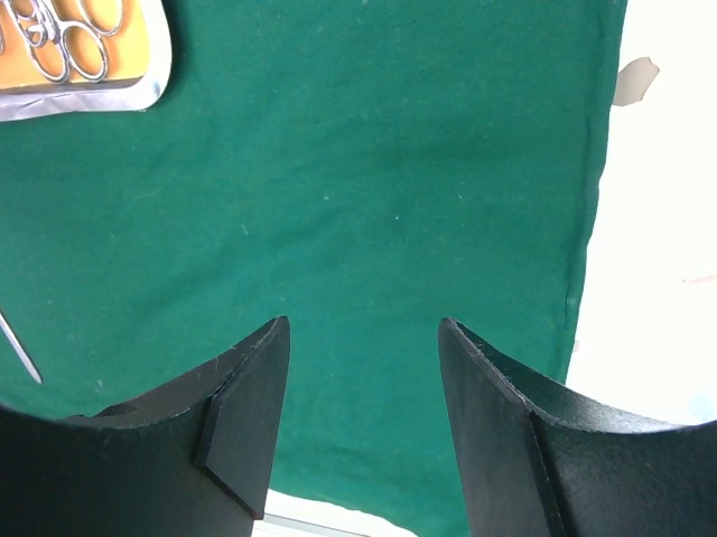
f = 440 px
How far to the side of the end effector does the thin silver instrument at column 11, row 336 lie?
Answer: left by 32.8 cm
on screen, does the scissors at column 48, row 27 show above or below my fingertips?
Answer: above
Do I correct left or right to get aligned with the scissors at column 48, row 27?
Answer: left
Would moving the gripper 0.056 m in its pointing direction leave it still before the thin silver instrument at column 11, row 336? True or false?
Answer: true
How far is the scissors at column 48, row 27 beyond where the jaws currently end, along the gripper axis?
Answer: about 16.1 cm
